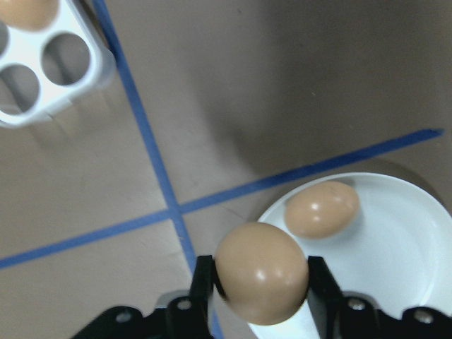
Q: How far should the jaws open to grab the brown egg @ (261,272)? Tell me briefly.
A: Around 40 mm across.
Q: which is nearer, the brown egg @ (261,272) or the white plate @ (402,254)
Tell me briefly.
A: The closer one is the brown egg.
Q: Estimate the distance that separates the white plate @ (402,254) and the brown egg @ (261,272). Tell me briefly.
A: It's about 200 mm.
